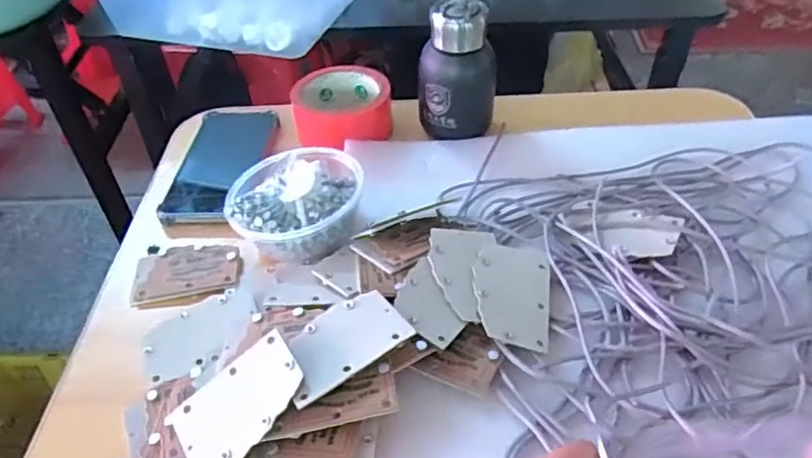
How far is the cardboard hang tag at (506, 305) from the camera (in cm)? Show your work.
Edges: (510, 247), (510, 344)
Real size ≈ 6.9 cm
Apparent size = 344 - 247 = 97 px
Focal length ≈ 630 px
Distance = focal length * real size / apparent size = 630 * 6.9 / 97 = 44.8 cm
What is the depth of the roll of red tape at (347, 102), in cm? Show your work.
Edges: (291, 107), (391, 107)
Real size ≈ 10.1 cm
Apparent size = 391 - 291 = 100 px
Distance = focal length * real size / apparent size = 630 * 10.1 / 100 = 63.6 cm
